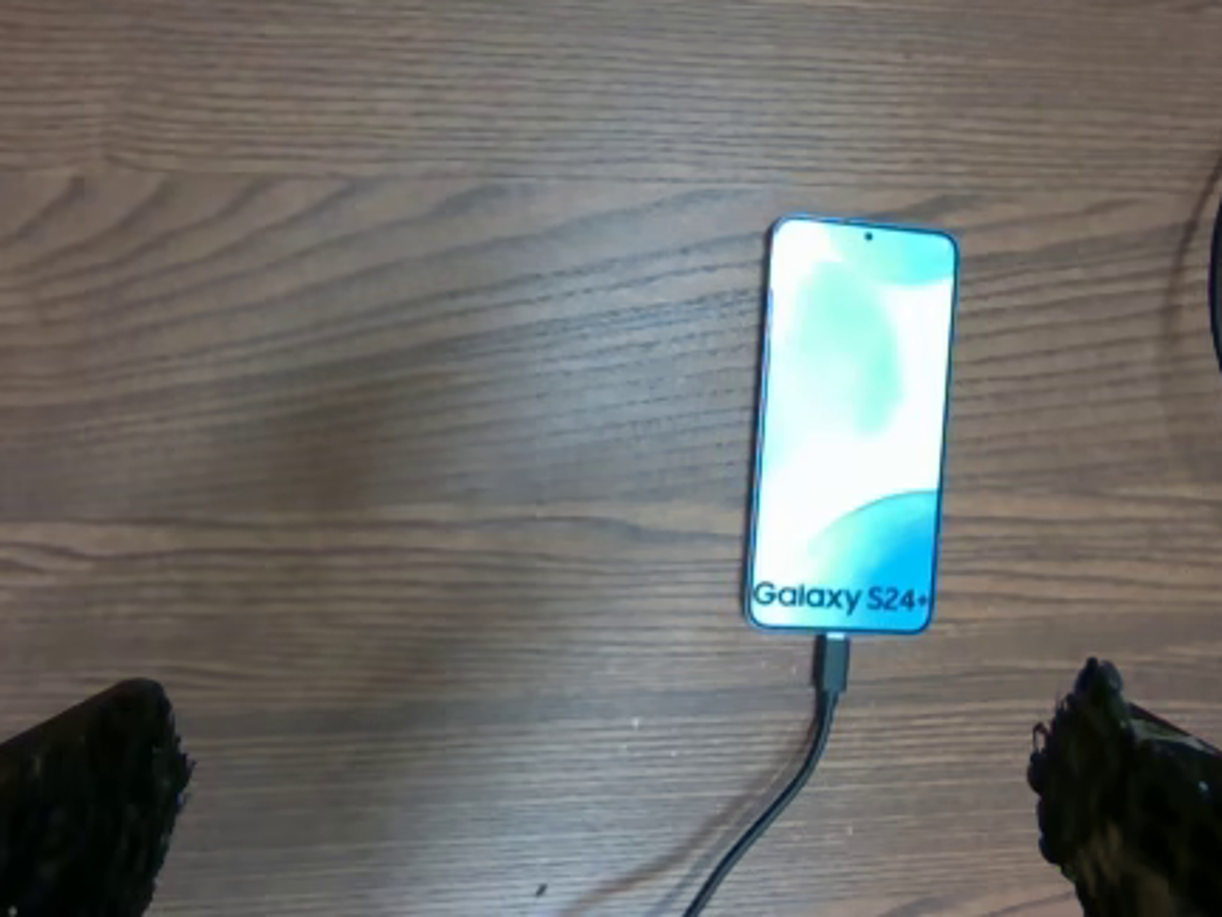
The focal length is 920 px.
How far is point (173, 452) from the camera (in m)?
0.325
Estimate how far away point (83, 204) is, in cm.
32.1
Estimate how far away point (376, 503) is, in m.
0.335
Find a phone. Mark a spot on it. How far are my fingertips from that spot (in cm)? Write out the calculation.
Where the fingertips would meet: pixel (619, 735), depth ≈ 9.5 cm
Phone: pixel (848, 455), depth ≈ 35.2 cm
Ahead = object depth - fingertip depth = 35.2 - 9.5 = 25.7 cm
Right of the fingertips ≈ 8.5 cm
Down from the fingertips ≈ -1.6 cm
Total distance = sqrt(ahead^2 + right^2 + down^2) = sqrt(25.7^2 + 8.5^2 + (-1.6)^2) = 27.1 cm
